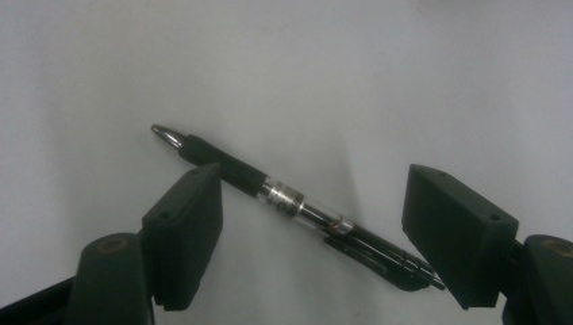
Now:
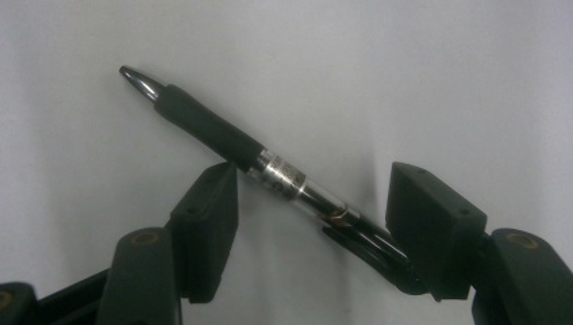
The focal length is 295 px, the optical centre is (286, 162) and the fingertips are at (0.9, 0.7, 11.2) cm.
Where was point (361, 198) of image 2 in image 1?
[353, 209]
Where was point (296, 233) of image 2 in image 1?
[301, 246]
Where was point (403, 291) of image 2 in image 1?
[404, 290]
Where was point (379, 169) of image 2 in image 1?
[366, 184]
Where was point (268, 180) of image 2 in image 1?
[273, 201]
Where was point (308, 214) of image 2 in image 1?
[310, 227]
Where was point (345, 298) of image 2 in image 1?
[344, 299]
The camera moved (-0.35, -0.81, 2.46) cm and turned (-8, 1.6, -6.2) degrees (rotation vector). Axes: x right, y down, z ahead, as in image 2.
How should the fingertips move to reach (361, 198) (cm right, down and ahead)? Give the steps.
In image 1: (353, 209)
Lens distortion: small
Corrected for the turn = (353, 209) rotated by (8, -1.6, 6.2) degrees = (340, 174)
Parallax in y = 174 − 198 = -24 px
Pixels from centre = 174 − 162 = 12 px
Depth = (focal length × move down − pixels from centre × move ahead) / parallax = (295 × (-0.81) − 12 × 2.46) / (-24) = (-238.95 − 29.52) / (-24) = -268.47 / (-24) = 11.2 cm
Right of the camera = (x − centre x) × depth / focal length = (361 − 286) × 11.2 / 295 = 2.8 cm
Down from the camera = (y − centre y) × depth / focal length = (198 − 162) × 11.2 / 295 = 1.4 cm
Offset = (right, down, depth) − fingertips = (2.8, 1.4, 11.2) − (0.9, 0.7, 11.2) = (1.9, 0.7, 0.0) cm
If I closed now, would that point be between the fingertips? yes
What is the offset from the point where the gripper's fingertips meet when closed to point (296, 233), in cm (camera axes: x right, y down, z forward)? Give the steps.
In image 1: (301, 246)
Lens distortion: small
Corrected for the turn = (301, 246) rotated by (8, -1.6, 6.2) degrees = (286, 204)
Parallax in y = 204 − 233 = -29 px
Pixels from centre = 204 − 162 = 42 px
Depth = (focal length × move down − pixels from centre × move ahead) / parallax = (295 × (-0.81) − 42 × 2.46) / (-29) = (-238.95 − 103.32) / (-29) = -342.27 / (-29) = 11.8 cm
Right of the camera = (x − centre x) × depth / focal length = (296 − 286) × 11.8 / 295 = 0.4 cm
Down from the camera = (y − centre y) × depth / focal length = (233 − 162) × 11.8 / 295 = 2.8 cm
Offset = (right, down, depth) − fingertips = (0.4, 2.8, 11.8) − (0.9, 0.7, 11.2) = (-0.5, 2.1, 0.6) cm
If I closed now, would that point be between the fingertips? no
